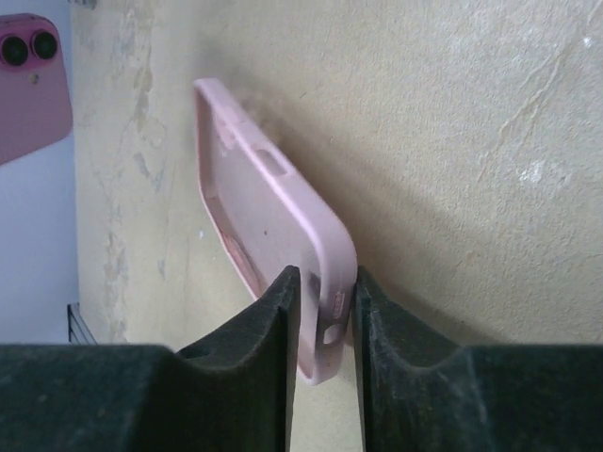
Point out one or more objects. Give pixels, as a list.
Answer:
- case (271,207)

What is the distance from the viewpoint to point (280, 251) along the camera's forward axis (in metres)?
0.18

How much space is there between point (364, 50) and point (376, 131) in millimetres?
32

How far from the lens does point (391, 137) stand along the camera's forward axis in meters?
0.15

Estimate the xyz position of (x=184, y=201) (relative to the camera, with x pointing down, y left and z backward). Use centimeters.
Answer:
(-1.7, 8.3, -30.0)

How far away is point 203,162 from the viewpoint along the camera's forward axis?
0.777 feet

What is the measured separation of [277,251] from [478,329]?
0.09 metres

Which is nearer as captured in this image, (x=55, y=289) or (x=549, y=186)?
(x=549, y=186)

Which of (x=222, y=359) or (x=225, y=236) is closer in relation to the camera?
(x=222, y=359)

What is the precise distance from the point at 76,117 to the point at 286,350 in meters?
0.58

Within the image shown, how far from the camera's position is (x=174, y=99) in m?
0.30

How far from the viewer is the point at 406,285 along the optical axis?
14.6cm

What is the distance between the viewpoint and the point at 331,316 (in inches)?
5.42

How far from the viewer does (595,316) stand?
0.10 metres

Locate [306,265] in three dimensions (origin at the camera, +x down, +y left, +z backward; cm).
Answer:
(1.5, -0.2, -15.4)

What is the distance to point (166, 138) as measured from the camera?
318 mm

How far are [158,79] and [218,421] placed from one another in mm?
321

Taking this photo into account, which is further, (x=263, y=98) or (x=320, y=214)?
(x=263, y=98)
